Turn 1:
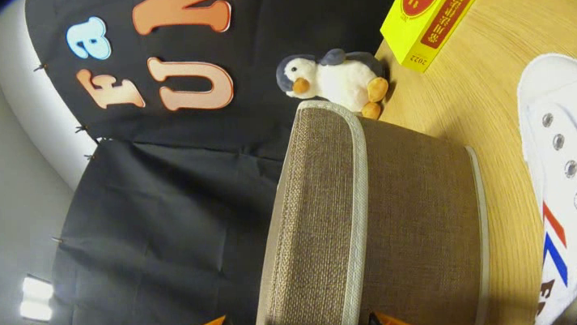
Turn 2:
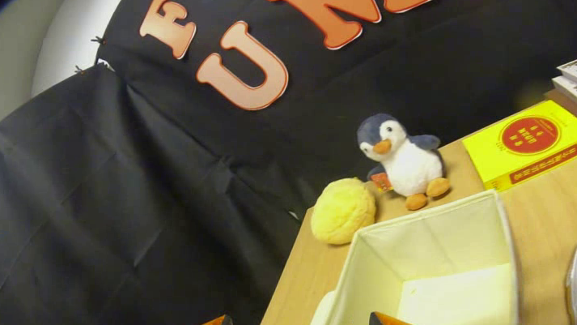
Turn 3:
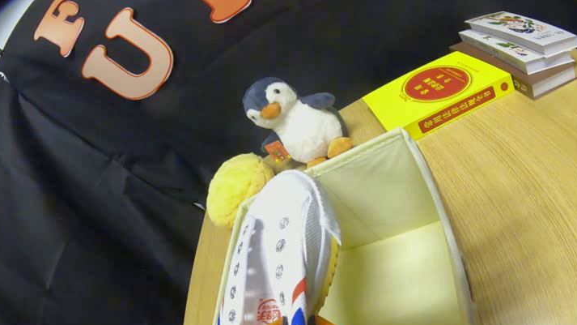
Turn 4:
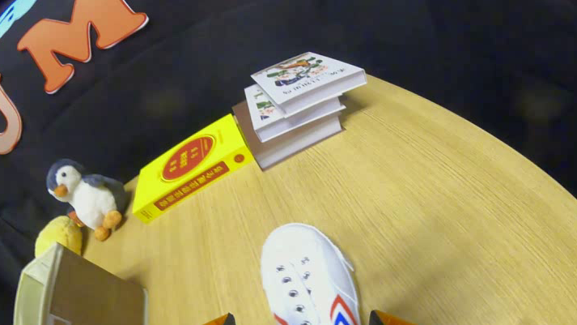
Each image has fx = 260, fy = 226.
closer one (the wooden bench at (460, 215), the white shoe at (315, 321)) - the white shoe
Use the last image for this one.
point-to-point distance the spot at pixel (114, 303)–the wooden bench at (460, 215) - 0.44m
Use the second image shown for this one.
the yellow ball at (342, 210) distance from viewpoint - 0.55m
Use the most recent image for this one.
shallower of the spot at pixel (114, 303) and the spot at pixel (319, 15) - the spot at pixel (114, 303)
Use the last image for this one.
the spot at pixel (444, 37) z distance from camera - 0.64m
